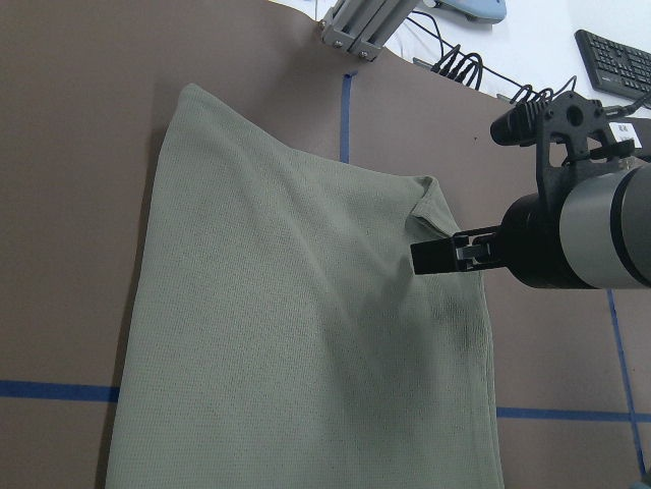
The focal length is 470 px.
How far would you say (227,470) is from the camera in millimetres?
337

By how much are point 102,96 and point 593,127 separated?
373mm

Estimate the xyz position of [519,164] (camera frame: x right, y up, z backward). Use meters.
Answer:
(0.252, 0.108, -0.616)

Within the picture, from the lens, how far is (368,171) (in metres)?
0.49

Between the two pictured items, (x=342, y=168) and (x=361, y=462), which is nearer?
(x=361, y=462)

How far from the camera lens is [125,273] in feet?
1.16

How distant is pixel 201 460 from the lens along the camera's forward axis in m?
0.33

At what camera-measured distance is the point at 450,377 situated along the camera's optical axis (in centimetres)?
45.1

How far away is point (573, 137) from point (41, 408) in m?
0.39

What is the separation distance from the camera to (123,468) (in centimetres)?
30.6

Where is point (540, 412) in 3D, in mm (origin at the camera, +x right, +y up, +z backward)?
(225, -173, -496)

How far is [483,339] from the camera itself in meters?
0.49

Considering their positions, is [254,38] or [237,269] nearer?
[237,269]

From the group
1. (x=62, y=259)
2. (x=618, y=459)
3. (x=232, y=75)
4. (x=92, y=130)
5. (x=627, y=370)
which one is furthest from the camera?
(x=627, y=370)

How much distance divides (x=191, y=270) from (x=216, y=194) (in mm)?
70

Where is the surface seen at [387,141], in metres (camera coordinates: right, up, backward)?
(0.067, 0.117, -0.521)

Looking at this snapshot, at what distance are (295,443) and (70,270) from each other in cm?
21.0

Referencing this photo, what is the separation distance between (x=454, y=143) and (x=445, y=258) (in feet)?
0.73

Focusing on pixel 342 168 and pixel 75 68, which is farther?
pixel 342 168

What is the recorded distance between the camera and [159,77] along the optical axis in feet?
1.37

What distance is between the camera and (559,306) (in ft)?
1.85

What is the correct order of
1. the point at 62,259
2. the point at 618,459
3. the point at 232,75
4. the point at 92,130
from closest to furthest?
1. the point at 62,259
2. the point at 92,130
3. the point at 232,75
4. the point at 618,459

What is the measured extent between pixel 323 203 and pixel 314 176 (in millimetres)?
28
